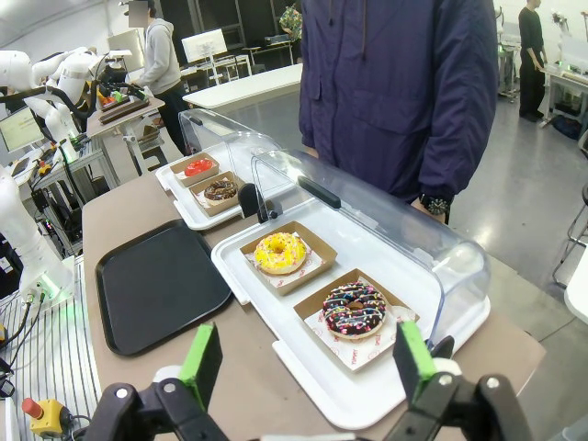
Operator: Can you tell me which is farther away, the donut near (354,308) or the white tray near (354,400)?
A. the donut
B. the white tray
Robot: A
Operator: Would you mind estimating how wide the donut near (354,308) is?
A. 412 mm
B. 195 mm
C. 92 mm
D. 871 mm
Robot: C
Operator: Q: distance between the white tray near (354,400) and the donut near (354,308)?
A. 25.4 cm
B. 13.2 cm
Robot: B
